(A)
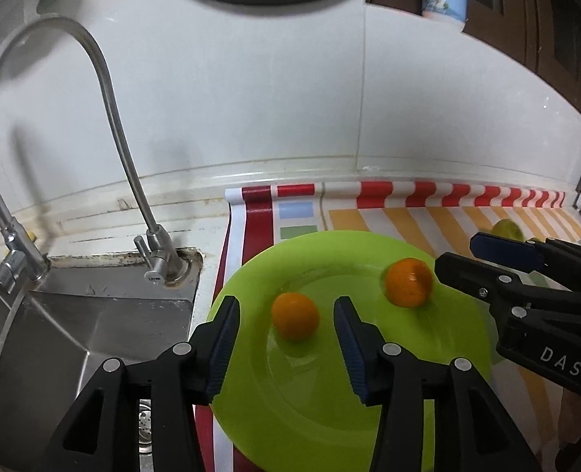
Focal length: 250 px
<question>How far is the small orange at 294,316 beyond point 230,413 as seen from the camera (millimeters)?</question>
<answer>40 millimeters.</answer>
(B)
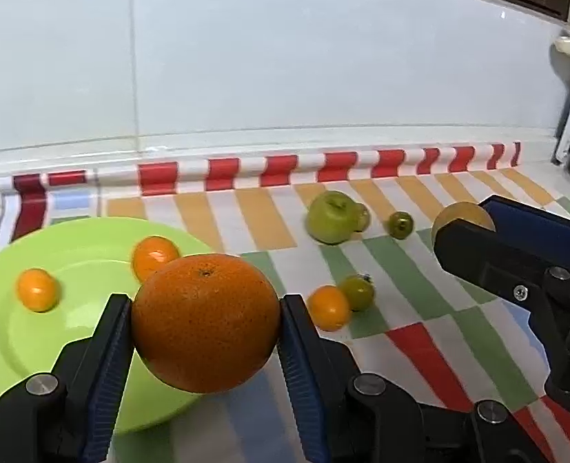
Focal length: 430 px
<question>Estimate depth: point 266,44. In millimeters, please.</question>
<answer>407 millimeters.</answer>
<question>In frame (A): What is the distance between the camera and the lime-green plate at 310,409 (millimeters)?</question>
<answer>131 millimeters.</answer>
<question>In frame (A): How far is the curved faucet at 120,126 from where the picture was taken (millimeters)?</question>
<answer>142 millimeters.</answer>
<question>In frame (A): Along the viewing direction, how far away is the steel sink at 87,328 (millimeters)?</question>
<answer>193 millimeters.</answer>
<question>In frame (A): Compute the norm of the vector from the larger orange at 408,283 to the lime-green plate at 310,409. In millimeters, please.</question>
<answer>115 millimeters.</answer>
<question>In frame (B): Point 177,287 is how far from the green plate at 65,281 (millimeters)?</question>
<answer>258 millimeters.</answer>
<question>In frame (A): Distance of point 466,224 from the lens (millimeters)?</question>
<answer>278 millimeters.</answer>
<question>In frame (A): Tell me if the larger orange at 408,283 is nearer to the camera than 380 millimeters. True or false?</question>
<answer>True.</answer>
